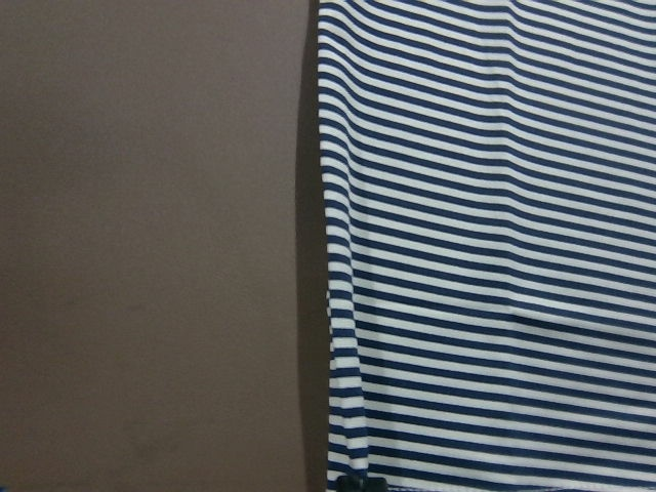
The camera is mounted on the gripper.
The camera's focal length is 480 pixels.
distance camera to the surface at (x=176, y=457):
17.0 cm
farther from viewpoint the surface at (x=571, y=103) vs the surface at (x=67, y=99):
the surface at (x=571, y=103)
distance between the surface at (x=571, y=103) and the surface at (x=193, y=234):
18.7 cm
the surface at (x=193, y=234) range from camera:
18.3 cm
